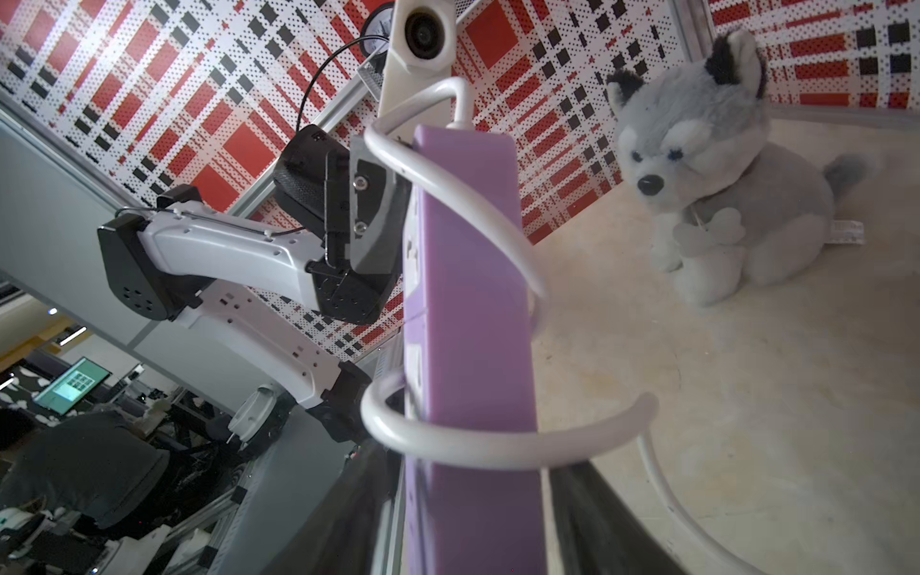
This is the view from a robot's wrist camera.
How far must the jaws travel forward to reach the level of the grey husky plush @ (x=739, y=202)? (Unit: inches)
=> 8.9
In the gripper frame, how far must I translate up or down so I'm aligned with the grey husky plush? (Unit: inches)
=> up: 0.8
Left/right offset of the grey husky plush with respect to the end effector? (Unit: inches)
=> right: 9.6
